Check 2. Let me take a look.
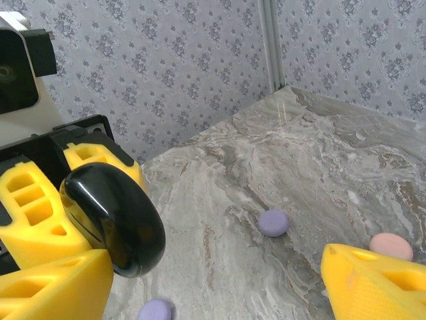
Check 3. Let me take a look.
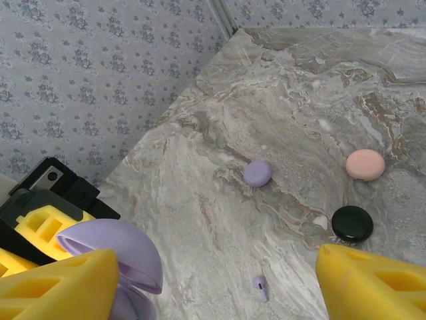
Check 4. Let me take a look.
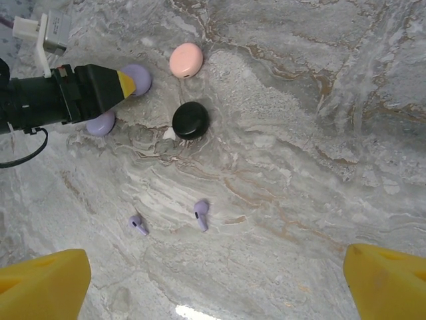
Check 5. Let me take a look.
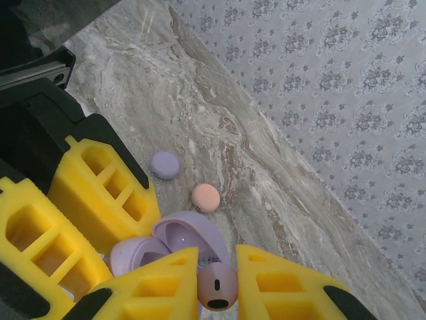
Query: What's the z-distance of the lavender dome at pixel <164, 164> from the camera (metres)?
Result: 0.427
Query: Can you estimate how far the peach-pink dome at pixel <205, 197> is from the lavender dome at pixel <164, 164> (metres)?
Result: 0.086
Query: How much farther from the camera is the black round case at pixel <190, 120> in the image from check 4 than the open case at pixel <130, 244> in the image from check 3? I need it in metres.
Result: 0.221
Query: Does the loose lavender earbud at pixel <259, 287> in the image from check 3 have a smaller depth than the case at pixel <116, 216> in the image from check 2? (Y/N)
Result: N
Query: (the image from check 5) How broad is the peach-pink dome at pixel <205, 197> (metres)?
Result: 0.050
